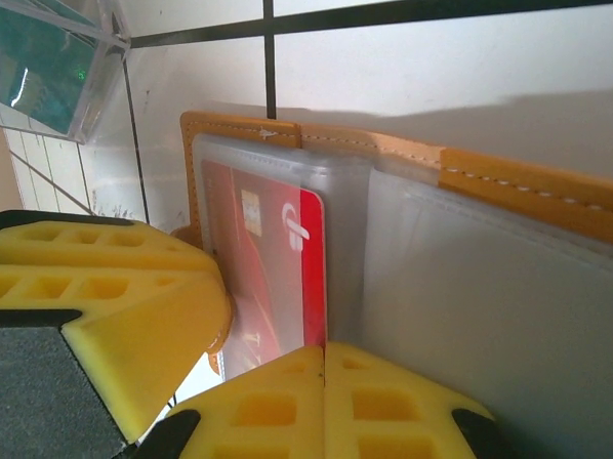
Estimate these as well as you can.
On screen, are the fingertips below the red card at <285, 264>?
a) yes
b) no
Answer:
a
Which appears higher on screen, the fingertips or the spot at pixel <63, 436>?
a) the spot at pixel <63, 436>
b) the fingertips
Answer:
b
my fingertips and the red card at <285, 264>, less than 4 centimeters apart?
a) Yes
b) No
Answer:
a
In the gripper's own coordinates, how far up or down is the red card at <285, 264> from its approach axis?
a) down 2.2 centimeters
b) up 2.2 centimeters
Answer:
b
